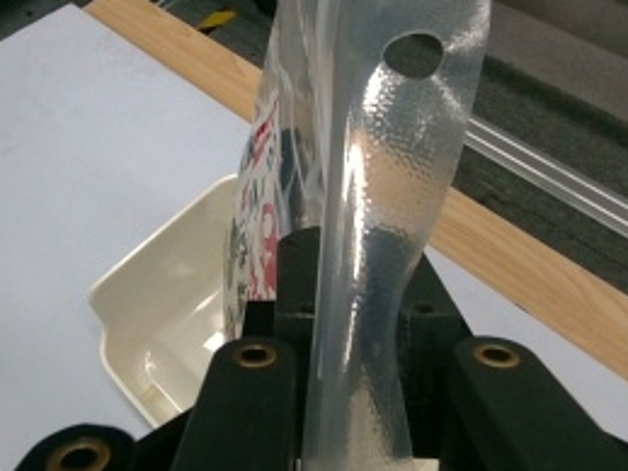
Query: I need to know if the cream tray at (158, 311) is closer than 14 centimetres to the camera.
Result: No
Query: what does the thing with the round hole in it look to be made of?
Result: It looks like clear, textured plastic.
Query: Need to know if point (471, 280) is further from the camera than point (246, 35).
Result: No
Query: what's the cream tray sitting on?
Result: the white tabletop
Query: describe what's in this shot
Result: A dark gripper is around a clear plastic package with red and dark printing, over a white table with wood-look edging and a cream tray on it.
